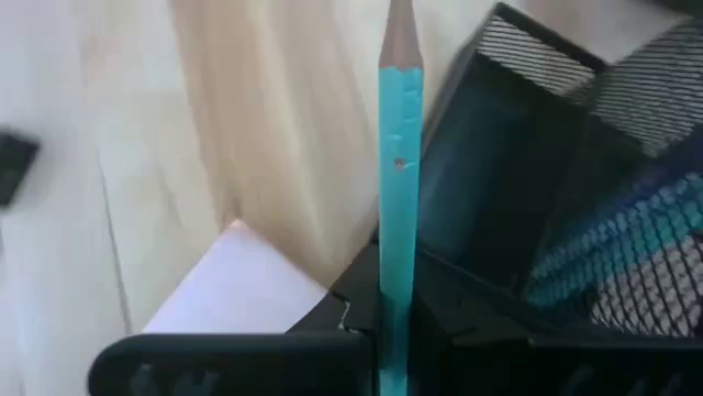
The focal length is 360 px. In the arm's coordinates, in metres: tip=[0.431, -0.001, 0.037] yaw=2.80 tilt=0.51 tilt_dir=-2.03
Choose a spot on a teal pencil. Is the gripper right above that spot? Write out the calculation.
Teal pencil: at (409, 110)
Spot straight below the gripper: (368, 259)
Error right in the image: about -0.006 m (measured parallel to the ground, though from here the point appears right of the landing spot)
Error up in the image: about 0.025 m
Image right, in the arm's axes = (cos(yaw), sin(yaw)) = (cos(2.80), sin(2.80)) = (-0.942, 0.335)
Image up, in the arm's axes = (-sin(yaw), cos(yaw)) = (-0.335, -0.942)
Move = error right * image right + error up * image up = -0.006 * (-0.942, 0.335) + 0.025 * (-0.335, -0.942) = (-0.003, -0.026) m
Target = tip + move = (0.431, -0.001) + (-0.003, -0.026) = (0.428, -0.027) m
Distance to move = sqrt((-0.003)^2 + (-0.026)^2) = 0.026 m
Lined up (within 0.02 m)? 0.026 >= 0.02, so no
